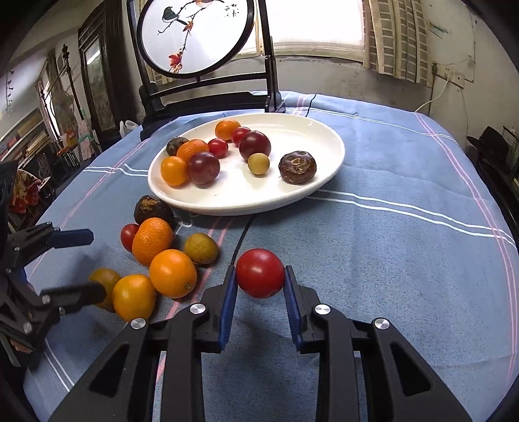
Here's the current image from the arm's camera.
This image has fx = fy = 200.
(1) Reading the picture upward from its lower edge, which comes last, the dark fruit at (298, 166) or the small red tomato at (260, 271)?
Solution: the dark fruit
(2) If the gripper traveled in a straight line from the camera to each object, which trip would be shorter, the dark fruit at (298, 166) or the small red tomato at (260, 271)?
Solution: the small red tomato
